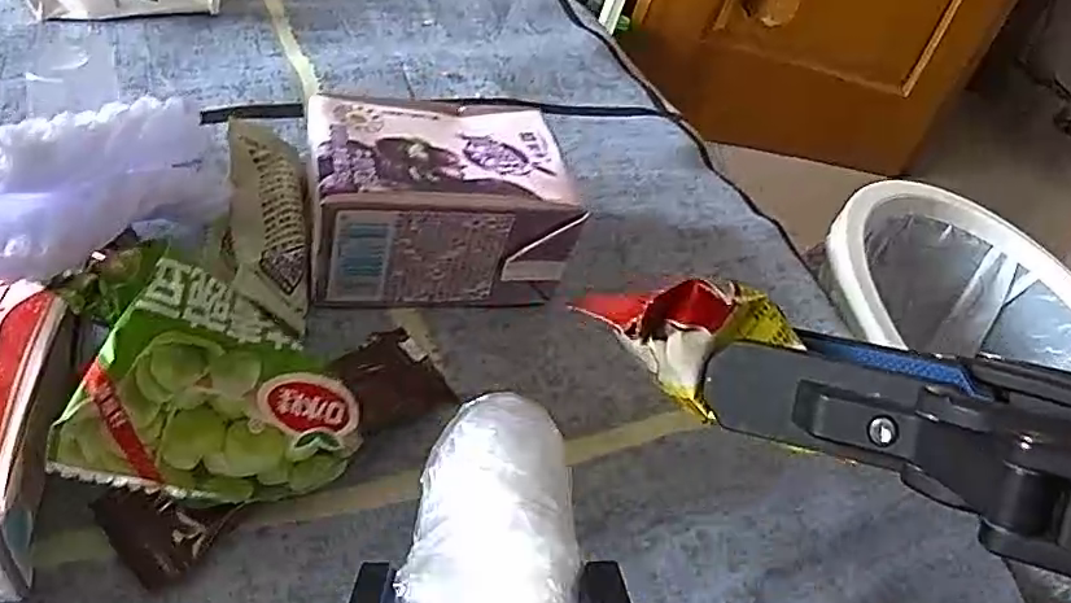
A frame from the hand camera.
Not the length, the width: how wide is the green snack bag at (196, 398)?
39 millimetres

Which is the far one, the purple milk carton at (435, 199) or the green snack bag at (196, 398)?
The purple milk carton is more distant.

